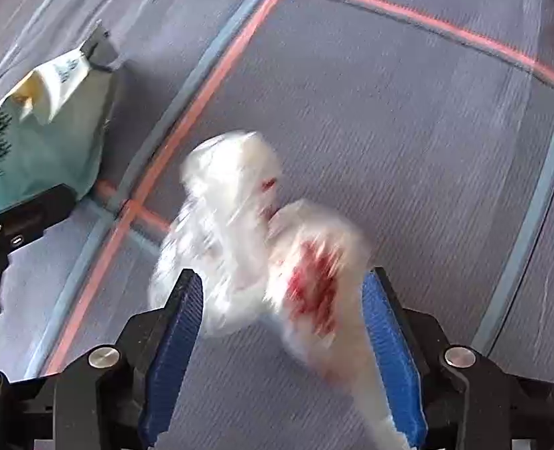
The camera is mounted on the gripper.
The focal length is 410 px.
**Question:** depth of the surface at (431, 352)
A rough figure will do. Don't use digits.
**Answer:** eight centimetres

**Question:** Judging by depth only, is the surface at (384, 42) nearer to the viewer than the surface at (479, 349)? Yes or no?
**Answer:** no

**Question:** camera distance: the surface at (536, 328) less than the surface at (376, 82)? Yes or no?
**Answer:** yes

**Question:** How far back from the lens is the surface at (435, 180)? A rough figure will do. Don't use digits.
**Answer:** sixteen centimetres

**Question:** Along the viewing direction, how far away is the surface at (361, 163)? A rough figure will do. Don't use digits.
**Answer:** seventeen centimetres

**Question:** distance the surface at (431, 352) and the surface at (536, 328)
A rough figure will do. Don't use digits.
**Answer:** ten centimetres

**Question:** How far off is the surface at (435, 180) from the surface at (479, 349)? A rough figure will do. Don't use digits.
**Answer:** seven centimetres

